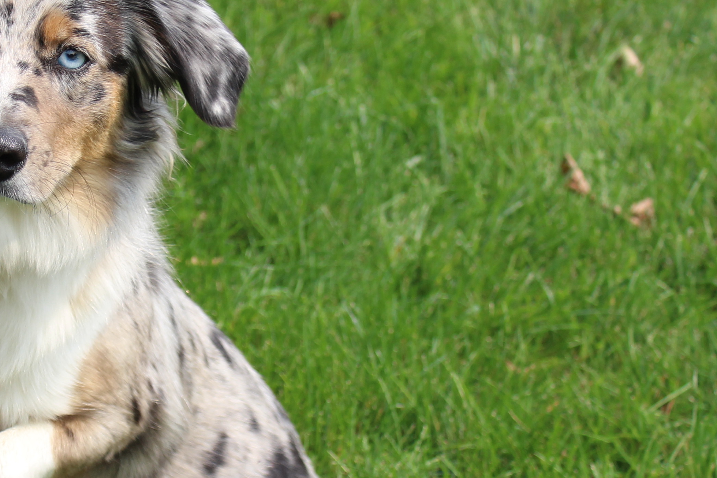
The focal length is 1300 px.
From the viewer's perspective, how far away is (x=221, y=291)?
388 centimetres

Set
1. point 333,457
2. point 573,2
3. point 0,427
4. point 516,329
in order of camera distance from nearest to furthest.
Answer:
point 0,427 → point 333,457 → point 516,329 → point 573,2

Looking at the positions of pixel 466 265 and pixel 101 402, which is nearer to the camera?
pixel 101 402

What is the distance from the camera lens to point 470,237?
4.36 m

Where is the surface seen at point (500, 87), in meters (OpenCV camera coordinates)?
(0.55, -0.60, 5.25)

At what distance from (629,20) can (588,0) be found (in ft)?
0.66

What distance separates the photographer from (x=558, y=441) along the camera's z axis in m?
3.56

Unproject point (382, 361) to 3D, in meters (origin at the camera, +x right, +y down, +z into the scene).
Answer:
(0.07, 0.35, 3.70)

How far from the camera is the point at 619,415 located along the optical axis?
148 inches

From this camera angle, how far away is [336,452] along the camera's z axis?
342cm

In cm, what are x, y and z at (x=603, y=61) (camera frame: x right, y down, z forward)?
(99, -73, 553)

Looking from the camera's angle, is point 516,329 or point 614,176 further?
point 614,176

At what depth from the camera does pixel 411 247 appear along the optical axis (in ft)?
14.0

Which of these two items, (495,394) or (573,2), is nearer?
(495,394)

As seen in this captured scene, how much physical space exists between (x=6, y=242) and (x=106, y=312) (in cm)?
27

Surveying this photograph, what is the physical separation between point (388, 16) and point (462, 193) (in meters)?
1.22

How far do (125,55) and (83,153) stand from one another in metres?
0.26

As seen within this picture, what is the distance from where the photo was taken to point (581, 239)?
443 cm

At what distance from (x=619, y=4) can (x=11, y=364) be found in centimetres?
408

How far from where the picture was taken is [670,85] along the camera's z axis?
17.8 ft

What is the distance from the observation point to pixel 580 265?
14.3 feet

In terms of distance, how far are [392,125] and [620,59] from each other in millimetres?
1346

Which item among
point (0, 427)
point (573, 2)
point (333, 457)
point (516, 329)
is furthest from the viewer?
point (573, 2)
